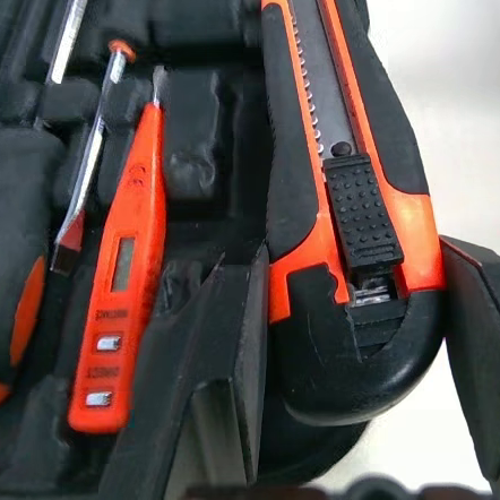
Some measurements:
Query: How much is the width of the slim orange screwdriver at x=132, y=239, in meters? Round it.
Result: Approximately 0.02 meters
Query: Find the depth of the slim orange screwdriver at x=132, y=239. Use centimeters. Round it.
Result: Approximately 13 centimeters
